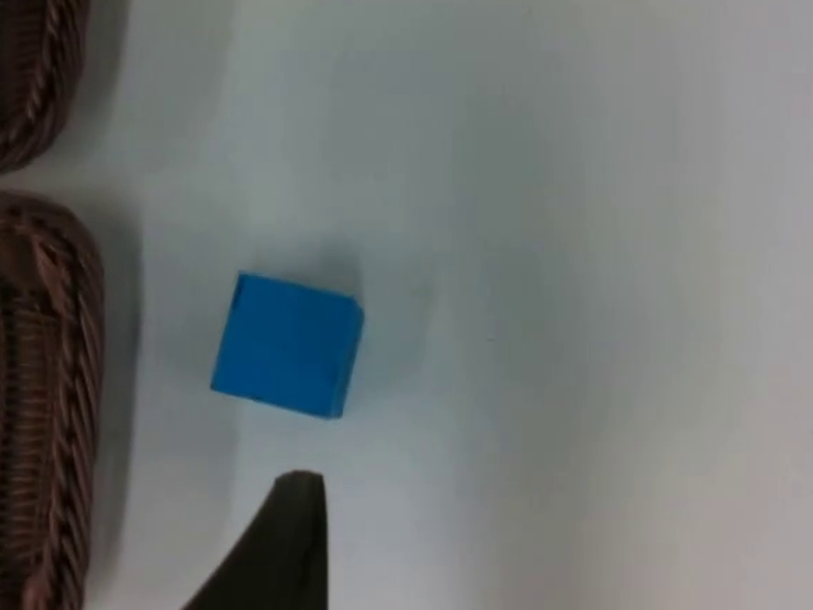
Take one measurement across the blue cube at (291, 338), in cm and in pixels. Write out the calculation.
Physical size: about 4.9 cm
Endpoints: (275, 404), (304, 286)
Size in the image = sqrt((304 - 275)^2 + (404 - 286)^2) = 122 px
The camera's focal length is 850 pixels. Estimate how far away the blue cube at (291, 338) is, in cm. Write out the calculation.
Depth = focal length * physical size / size in the image = 850 * 4.9 / 122 = 34.1 cm
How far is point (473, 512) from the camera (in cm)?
37.7
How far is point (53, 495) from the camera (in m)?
0.327
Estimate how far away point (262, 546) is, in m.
0.092
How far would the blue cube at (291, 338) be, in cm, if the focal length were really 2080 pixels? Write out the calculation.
Depth = focal length * physical size / size in the image = 2080 * 4.9 / 122 = 83.5 cm
